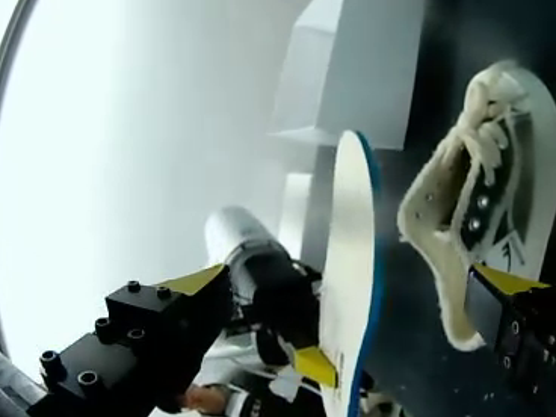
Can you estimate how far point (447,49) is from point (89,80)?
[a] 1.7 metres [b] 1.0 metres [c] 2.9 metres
a
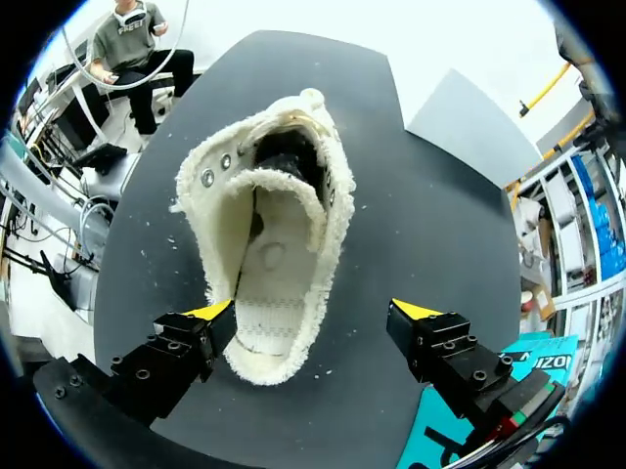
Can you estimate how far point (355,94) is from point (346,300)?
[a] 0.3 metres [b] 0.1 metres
a
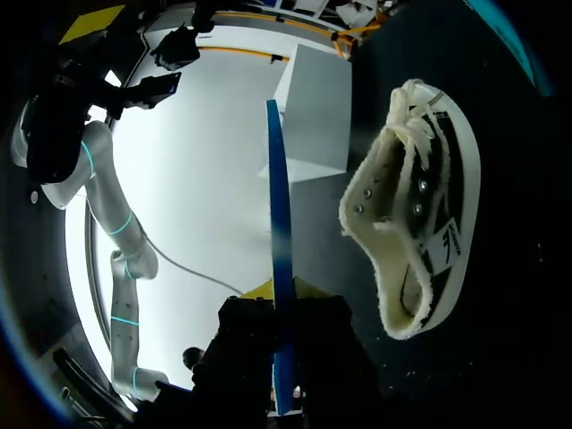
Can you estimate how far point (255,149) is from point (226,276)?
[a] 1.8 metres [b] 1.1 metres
b
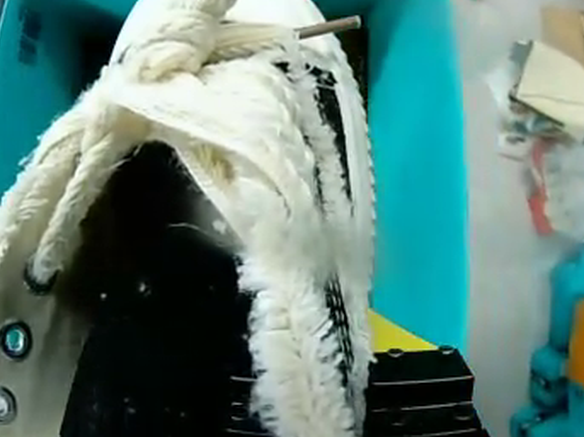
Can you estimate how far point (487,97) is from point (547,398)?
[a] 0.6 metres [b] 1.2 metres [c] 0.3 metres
b
